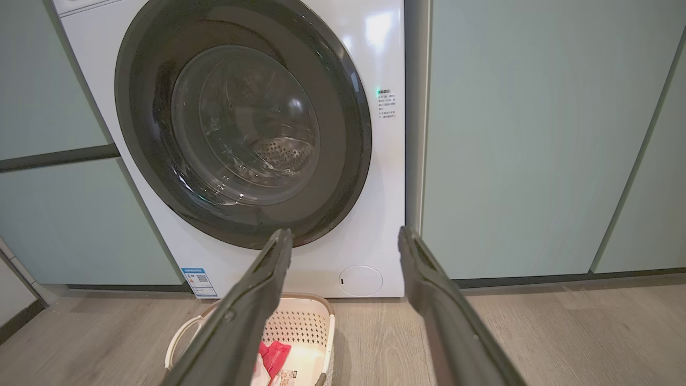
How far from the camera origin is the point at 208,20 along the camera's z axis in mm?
396

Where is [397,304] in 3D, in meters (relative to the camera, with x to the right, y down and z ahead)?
(0.145, 0.295, 0.696)

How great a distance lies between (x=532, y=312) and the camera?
635 mm

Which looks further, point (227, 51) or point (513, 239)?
point (513, 239)

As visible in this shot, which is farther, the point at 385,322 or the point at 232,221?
the point at 385,322

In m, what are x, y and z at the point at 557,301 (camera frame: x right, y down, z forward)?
(0.551, 0.275, 0.656)

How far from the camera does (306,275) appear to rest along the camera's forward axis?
67.2 centimetres

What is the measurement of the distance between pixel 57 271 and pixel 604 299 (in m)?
1.564

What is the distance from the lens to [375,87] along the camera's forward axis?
44.3 centimetres

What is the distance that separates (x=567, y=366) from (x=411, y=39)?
700mm

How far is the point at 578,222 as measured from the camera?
1.815ft

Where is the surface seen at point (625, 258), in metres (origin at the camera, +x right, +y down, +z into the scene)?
(0.674, 0.153, 0.593)

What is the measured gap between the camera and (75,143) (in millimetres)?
547

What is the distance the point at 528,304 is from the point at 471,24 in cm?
66.3

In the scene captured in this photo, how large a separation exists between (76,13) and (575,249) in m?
1.106

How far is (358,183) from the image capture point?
48.1cm

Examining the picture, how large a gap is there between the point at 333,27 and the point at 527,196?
1.615 feet

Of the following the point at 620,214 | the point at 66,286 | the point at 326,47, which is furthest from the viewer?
the point at 66,286

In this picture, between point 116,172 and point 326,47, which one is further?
point 116,172

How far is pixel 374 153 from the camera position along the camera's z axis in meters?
0.501

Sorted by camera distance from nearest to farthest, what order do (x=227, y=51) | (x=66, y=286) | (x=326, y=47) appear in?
1. (x=326, y=47)
2. (x=227, y=51)
3. (x=66, y=286)

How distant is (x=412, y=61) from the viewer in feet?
1.412

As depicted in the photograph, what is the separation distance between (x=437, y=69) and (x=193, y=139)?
1.603 feet
